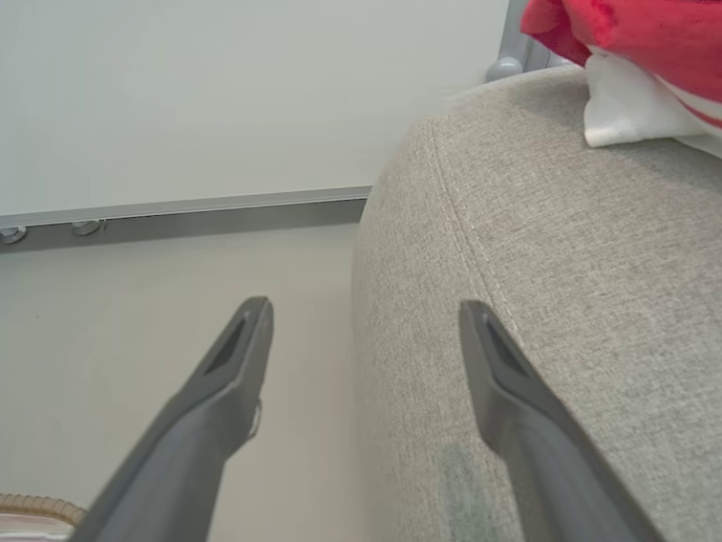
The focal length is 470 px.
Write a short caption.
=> A grey gripper reaches beside a rounded, fabric-covered piece of furniture in front of a white panel.
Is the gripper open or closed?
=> It is open.
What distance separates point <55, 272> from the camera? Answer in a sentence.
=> It's roughly 620 mm from the lens.
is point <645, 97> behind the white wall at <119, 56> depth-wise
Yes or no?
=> No
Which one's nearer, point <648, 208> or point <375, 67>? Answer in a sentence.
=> Point <648, 208> is closest.
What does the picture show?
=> Two grey gripper fingers are spread apart near a greyish-beige upholstered surface with red and white fabric on top, with a white panel and a plain pale floor behind.
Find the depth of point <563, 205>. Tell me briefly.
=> Estimated at 182 mm.
